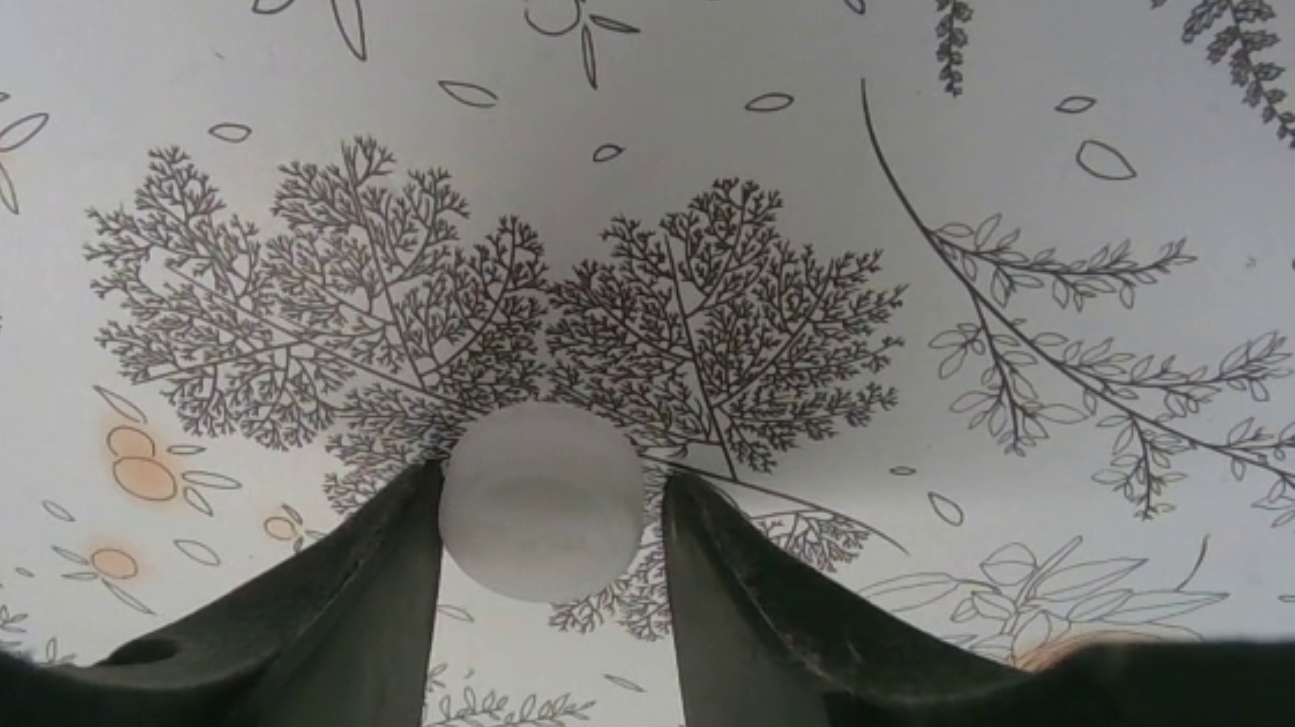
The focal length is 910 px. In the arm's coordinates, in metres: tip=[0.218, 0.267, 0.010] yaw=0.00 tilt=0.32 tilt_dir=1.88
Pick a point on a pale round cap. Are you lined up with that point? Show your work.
Pale round cap: at (541, 495)
Spot straight below the gripper: (550, 486)
Error right in the image ≈ 0.000 m
Error up in the image ≈ 0.007 m
Image right, in the arm's axes = (cos(yaw), sin(yaw)) = (cos(0.00), sin(0.00)) = (1.000, 0.000)
Image up, in the arm's axes = (-sin(yaw), cos(yaw)) = (0.000, 1.000)
Move = error right × image right + error up × image up = 0.000 × (1.000, 0.000) + 0.007 × (0.000, 1.000) = (0.000, 0.007) m
Target = tip + move = (0.218, 0.267) + (0.000, 0.007) = (0.218, 0.274) m
Distance to move = √(0.000² + 0.007²) = 0.007 m
Lined up (within 0.02 m)? 0.007 < 0.02, so yes
